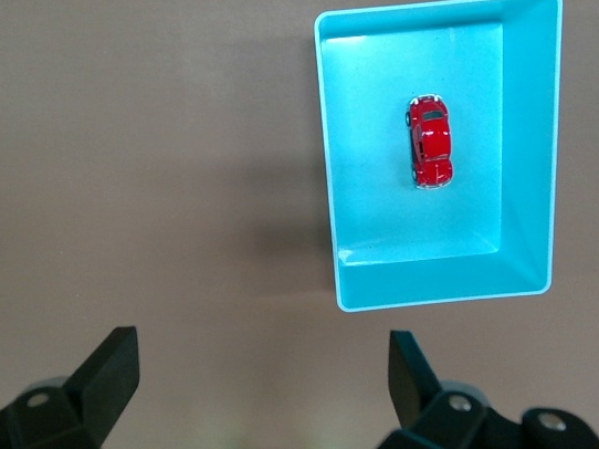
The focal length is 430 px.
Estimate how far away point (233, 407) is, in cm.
62.1
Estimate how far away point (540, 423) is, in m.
0.096
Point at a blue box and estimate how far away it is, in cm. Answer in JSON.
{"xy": [473, 238], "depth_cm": 56.1}
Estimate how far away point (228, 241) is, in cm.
56.5
